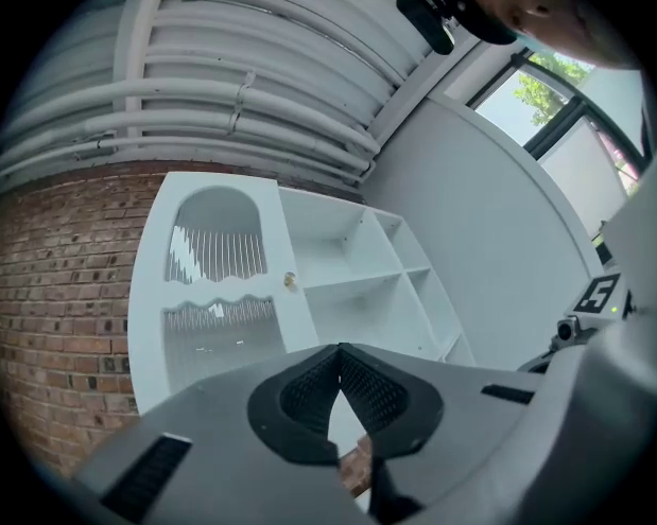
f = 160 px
**Looking at this photo, what's the depth of the point at <418, 124>?**
36.5 inches

**Seen from the camera, which is farther off, the point at <430, 244> or the point at <468, 209>?**
the point at <430, 244>

**Is the point at <381, 249> at less than 15 inches from the camera?**
no

**Give an estimate of the distance between the point at <344, 132> and the point at <468, 209>.**
36.2 inches

